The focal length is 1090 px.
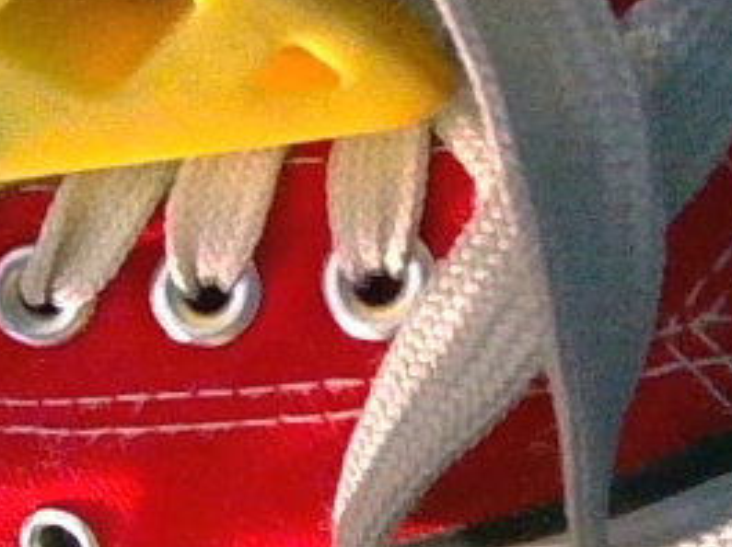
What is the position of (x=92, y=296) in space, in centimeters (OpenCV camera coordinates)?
(-2.4, 0.2, 9.5)

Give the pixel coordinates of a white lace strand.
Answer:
[484,363]

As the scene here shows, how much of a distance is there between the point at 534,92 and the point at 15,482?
6.1cm

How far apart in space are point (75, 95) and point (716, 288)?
4.7cm

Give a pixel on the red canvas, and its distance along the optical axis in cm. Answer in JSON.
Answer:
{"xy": [142, 393], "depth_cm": 9.6}

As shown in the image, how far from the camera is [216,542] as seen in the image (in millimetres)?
99

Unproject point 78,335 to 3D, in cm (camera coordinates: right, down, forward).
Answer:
(-2.6, 0.5, 9.6)

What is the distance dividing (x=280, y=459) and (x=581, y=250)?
37 millimetres

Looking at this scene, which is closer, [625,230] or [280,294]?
[625,230]

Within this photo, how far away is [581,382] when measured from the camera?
0.073 metres

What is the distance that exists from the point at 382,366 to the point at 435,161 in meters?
0.018

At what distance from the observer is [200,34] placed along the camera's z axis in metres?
0.070

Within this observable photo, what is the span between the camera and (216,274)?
94 millimetres

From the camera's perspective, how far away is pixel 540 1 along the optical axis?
0.230ft

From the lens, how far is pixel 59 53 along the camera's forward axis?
2.77 inches

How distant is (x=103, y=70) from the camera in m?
0.072

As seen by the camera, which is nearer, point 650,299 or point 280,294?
point 650,299

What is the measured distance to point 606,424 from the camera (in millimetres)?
75
